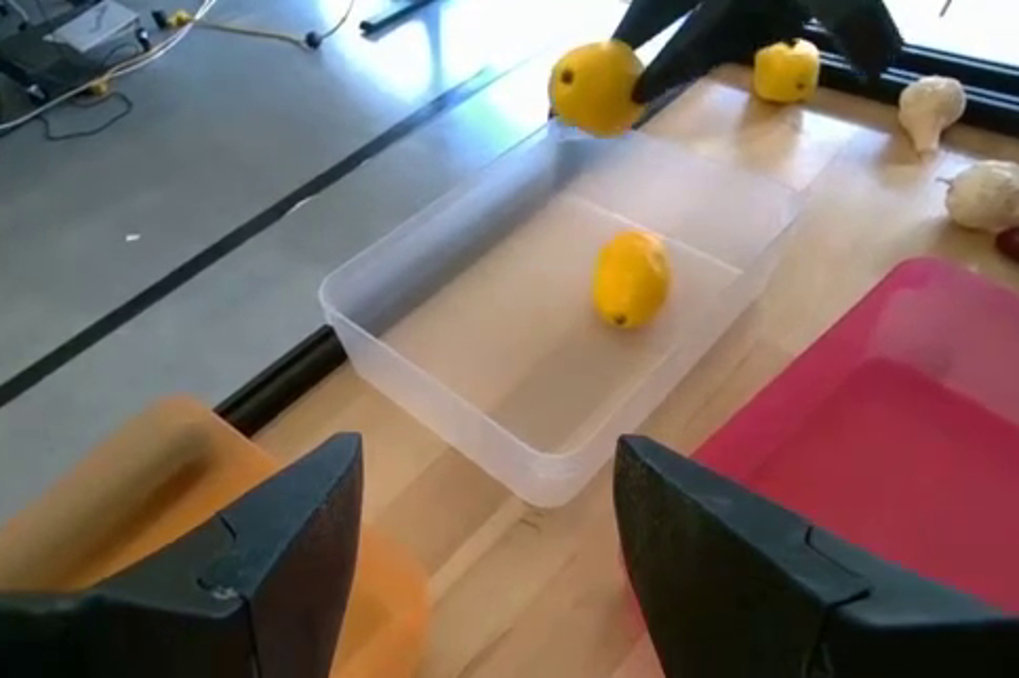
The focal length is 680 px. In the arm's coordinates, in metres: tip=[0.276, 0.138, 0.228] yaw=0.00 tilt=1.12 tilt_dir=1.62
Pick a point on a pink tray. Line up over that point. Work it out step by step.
Pink tray: pixel (910, 436)
Going straight down, the gripper lands: below the image
Error right in the image ≈ 0.234 m
Error up in the image ≈ 0.162 m
Image right, in the arm's axes = (cos(yaw), sin(yaw)) = (cos(0.00), sin(0.00)) = (1.000, 0.000)
Image up, in the arm's axes = (-sin(yaw), cos(yaw)) = (0.000, 1.000)
Move = error right × image right + error up × image up = 0.234 × (1.000, 0.000) + 0.162 × (0.000, 1.000) = (0.234, 0.162) m
New position = tip + move = (0.276, 0.138) + (0.234, 0.162) = (0.510, 0.300) m
Distance to move = √(0.234² + 0.162²) = 0.285 m
Lined up already (within 0.02 m)? 0.285 ≥ 0.02, so no
